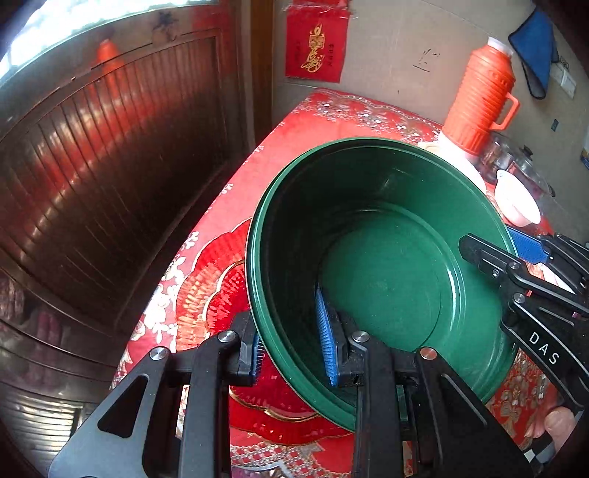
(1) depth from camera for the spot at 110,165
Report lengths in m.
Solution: ~0.283 m
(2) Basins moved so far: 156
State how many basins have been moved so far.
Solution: 156 basins
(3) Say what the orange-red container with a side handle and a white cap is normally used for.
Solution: It is normally used for holding drinks or water and pouring them out.
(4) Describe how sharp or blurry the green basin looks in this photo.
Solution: Fairly sharp and in focus
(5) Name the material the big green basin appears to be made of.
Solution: Plastic
